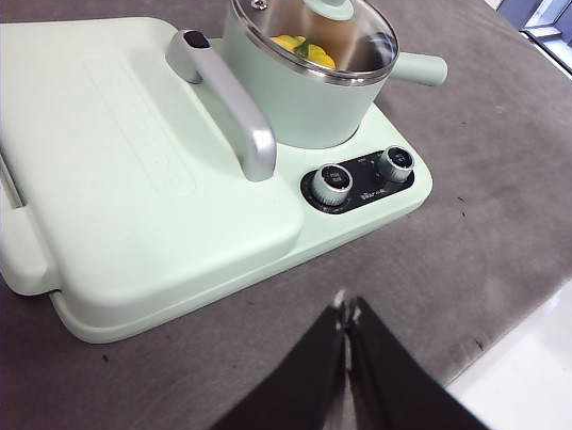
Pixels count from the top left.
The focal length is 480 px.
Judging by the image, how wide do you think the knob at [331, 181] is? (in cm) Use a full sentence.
The width across the knob at [331, 181] works out to 3.2 cm.
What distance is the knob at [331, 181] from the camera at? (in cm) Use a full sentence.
The knob at [331, 181] appears at a camera distance of 42.1 cm.
